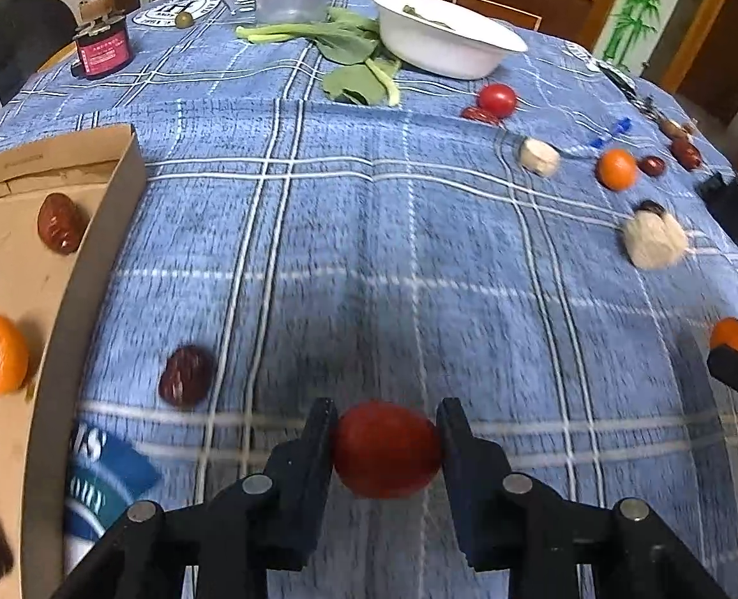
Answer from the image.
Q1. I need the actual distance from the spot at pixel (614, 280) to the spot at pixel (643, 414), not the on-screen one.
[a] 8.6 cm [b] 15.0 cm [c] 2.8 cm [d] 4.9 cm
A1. a

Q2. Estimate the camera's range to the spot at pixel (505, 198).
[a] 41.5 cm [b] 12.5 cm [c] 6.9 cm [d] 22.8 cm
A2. d

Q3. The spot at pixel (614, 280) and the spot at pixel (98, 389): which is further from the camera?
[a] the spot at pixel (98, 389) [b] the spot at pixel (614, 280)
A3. b

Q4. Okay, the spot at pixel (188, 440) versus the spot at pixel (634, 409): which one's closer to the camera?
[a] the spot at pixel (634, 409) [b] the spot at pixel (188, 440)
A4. b

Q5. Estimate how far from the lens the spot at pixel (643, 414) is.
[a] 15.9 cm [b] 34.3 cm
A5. a

